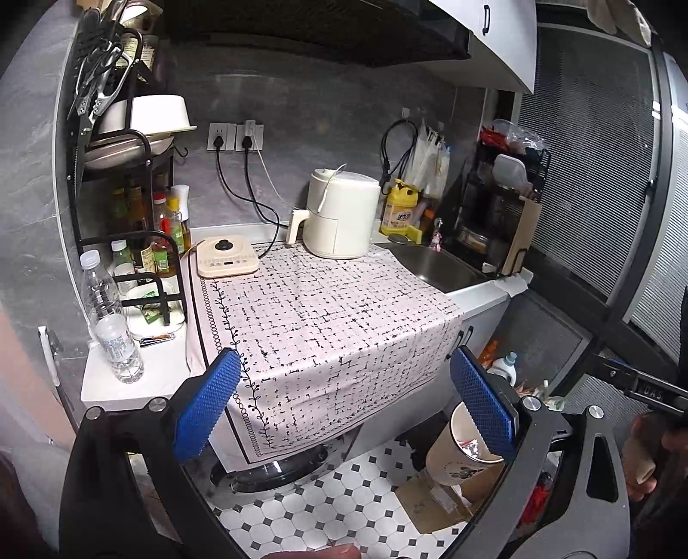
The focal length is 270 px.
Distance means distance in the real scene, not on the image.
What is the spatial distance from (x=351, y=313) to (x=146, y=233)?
46.0 centimetres

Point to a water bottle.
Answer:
(110,318)

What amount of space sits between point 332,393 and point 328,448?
1.093 ft

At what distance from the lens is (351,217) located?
2.497ft

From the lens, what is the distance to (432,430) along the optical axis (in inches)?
47.78

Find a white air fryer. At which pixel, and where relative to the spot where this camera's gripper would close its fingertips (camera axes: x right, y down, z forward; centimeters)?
[339,215], offset (-1.2, -20.9, 61.9)

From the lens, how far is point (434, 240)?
97.1 cm

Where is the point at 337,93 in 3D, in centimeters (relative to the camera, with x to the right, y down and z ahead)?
(-2.2, -63.1, 75.7)

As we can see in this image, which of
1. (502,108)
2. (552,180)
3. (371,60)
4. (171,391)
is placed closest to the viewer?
(171,391)

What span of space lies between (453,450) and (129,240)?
0.983m

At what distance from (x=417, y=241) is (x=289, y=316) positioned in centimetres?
71.9

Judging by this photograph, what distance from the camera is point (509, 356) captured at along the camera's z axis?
3.250 feet

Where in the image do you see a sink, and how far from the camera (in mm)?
[434,266], 1106 mm

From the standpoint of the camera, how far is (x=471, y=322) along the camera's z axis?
78.4 centimetres

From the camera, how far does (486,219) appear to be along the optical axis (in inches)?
40.57

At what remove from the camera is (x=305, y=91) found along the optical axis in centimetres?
70.7

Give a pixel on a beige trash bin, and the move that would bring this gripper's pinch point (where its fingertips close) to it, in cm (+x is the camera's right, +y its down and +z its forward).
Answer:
(449, 451), offset (29.3, 45.3, 44.2)

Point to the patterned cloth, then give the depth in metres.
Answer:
(326,318), 0.574 metres

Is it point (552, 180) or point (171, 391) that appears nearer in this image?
point (171, 391)

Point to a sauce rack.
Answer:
[146,241]

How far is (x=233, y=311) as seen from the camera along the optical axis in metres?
0.538

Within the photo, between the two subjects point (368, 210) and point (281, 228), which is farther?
point (281, 228)

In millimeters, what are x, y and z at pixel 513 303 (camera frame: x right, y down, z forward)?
(789, 128, 1047)
